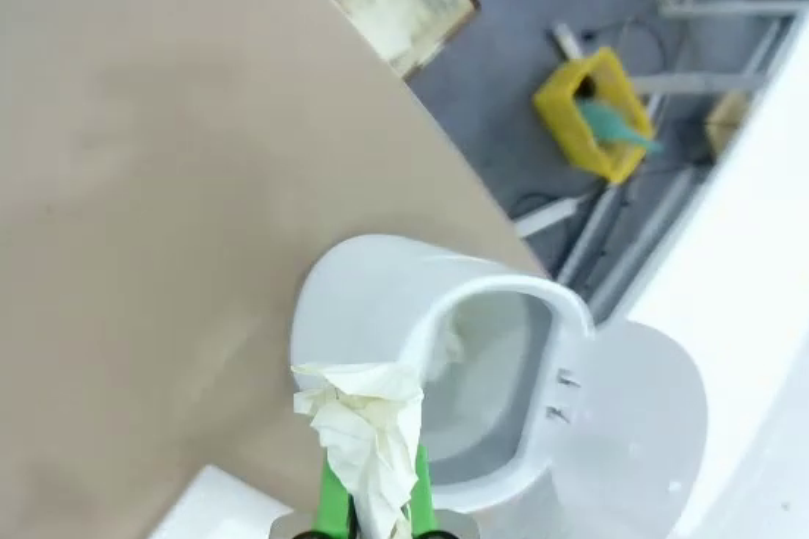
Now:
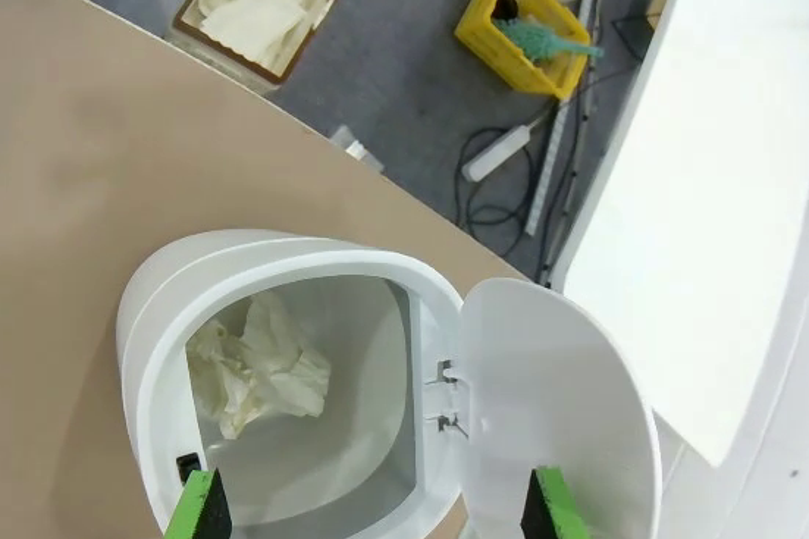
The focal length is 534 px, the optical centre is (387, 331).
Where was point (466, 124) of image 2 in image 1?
[522, 184]
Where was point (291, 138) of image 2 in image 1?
[461, 180]
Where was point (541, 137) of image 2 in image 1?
[583, 212]
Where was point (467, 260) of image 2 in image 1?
hidden
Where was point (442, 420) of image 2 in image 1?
[550, 409]
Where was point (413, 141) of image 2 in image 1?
hidden
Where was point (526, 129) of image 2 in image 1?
[573, 202]
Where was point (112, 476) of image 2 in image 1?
[249, 404]
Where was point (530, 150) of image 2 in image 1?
[571, 222]
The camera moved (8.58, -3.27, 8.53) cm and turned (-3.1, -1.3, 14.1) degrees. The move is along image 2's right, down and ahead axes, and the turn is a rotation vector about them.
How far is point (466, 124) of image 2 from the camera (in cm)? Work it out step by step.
Match in image 1: (522, 184)
Lens distortion: too large to triangulate
Depth by eye ~ 137.2 cm
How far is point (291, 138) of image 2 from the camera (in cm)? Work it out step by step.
Match in image 1: (461, 180)
Lens distortion: too large to triangulate
Depth by eye ~ 28.6 cm
